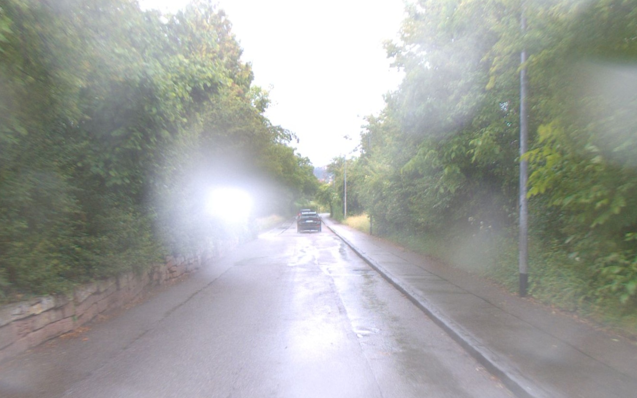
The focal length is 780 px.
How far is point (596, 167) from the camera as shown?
931 centimetres

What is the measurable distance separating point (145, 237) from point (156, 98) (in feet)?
12.4

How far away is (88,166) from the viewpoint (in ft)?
37.6

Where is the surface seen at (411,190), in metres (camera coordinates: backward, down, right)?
(-26.72, -0.29, 3.21)

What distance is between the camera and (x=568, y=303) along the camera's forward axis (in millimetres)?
10765

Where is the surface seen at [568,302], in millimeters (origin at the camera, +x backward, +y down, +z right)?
(-10664, 1359, 3454)

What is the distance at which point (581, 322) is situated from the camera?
9.65 meters

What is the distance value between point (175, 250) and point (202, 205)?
2.85m

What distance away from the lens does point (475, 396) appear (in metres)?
6.68

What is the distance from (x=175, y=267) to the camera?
17231 millimetres

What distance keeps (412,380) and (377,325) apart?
377 cm

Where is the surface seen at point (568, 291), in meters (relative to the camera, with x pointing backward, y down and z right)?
(-10.74, 1.23, 3.48)

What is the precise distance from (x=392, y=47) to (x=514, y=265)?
654 cm

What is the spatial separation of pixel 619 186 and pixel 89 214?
725cm

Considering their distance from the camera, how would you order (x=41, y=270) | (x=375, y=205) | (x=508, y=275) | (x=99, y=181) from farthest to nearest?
(x=375, y=205) > (x=508, y=275) > (x=99, y=181) > (x=41, y=270)

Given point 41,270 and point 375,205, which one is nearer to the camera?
point 41,270

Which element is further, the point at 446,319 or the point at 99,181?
the point at 99,181

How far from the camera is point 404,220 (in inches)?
1164

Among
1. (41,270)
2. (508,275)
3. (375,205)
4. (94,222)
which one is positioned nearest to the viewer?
(41,270)

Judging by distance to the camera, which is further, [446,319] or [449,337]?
[446,319]

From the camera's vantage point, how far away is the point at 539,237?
12.9 metres

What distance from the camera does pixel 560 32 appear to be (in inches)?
382

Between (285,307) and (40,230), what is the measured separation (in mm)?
4813
